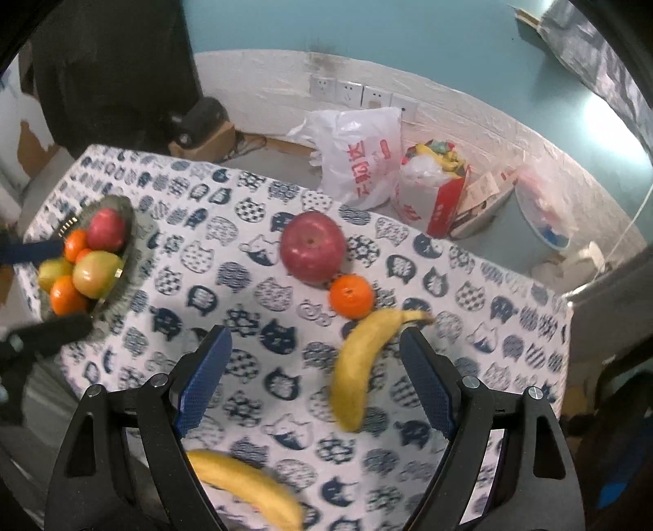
> At what distance from the camera does the cat-print cloth near (245, 253) appear? Use centimetres. Round it. Digits only.
30
> Estimate how far from the lens the banana near (361, 366) is. Use centimetres. Round it. Digits only.
23
> Estimate depth: the surface at (399, 387). Use centimetres. Round it. Digits only.
25
